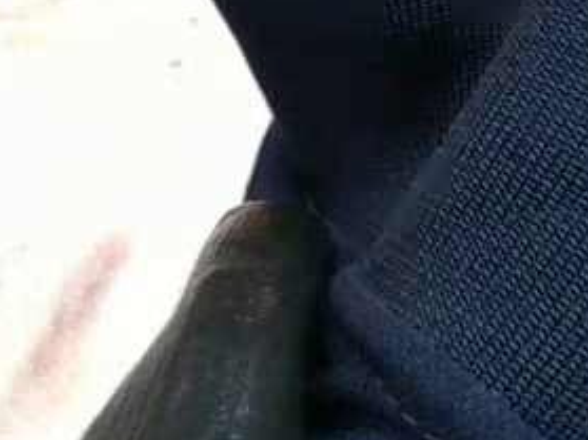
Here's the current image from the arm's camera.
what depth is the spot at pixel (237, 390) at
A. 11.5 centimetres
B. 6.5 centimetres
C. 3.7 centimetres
B
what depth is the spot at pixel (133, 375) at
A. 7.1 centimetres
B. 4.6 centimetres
A
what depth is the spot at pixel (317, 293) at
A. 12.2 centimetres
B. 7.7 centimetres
B
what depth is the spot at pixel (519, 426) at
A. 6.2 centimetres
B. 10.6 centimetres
A
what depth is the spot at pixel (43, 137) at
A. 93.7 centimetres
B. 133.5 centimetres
A
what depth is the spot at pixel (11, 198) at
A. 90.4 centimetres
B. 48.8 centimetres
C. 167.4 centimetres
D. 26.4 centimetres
A
